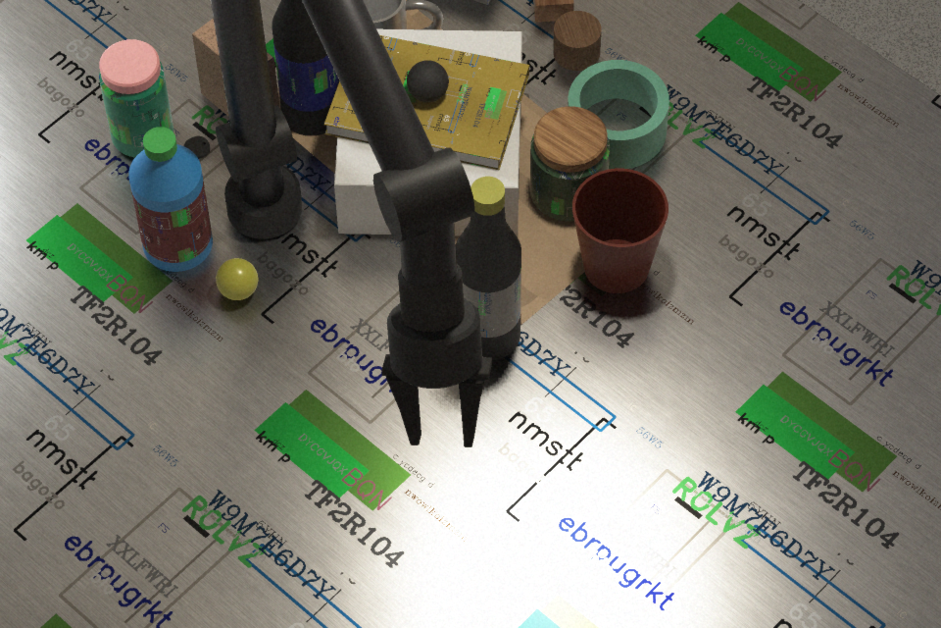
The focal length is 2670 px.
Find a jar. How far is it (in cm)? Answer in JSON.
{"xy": [566, 158], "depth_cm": 250.2}
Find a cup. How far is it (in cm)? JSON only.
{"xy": [619, 227], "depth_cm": 254.9}
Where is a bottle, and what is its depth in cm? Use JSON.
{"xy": [492, 269], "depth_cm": 237.2}
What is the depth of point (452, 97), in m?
2.539
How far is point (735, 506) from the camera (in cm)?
240.7
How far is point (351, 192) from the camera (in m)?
2.515
